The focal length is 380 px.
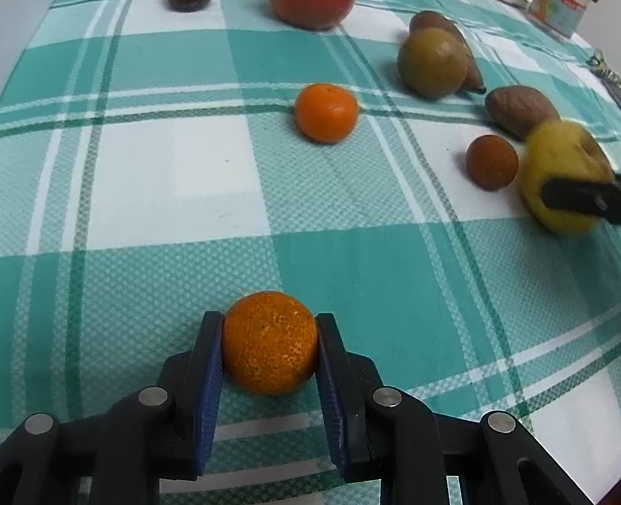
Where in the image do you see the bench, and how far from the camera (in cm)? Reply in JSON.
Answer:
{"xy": [160, 188], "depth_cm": 15.5}

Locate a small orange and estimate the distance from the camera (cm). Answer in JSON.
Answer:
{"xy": [270, 342], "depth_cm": 10.6}

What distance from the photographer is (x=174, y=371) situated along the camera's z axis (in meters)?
0.089

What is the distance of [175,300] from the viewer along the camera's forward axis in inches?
5.19

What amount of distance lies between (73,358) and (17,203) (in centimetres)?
8.0

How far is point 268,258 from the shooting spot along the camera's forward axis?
0.149 metres

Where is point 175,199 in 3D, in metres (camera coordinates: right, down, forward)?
(-0.057, -0.022, 0.154)

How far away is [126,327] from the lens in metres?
0.122

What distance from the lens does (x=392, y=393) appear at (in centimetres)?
8.4

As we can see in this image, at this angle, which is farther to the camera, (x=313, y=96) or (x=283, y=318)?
(x=313, y=96)

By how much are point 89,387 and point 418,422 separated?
0.338 ft

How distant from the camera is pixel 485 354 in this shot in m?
0.148

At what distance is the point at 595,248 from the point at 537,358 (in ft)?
0.361

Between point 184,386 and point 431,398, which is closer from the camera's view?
point 184,386

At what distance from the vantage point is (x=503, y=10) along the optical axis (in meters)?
0.451

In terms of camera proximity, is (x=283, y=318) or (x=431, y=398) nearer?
(x=283, y=318)

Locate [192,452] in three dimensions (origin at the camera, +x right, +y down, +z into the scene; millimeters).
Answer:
(-22, 40, 66)

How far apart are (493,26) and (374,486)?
49.1cm

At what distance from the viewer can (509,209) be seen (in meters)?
0.198
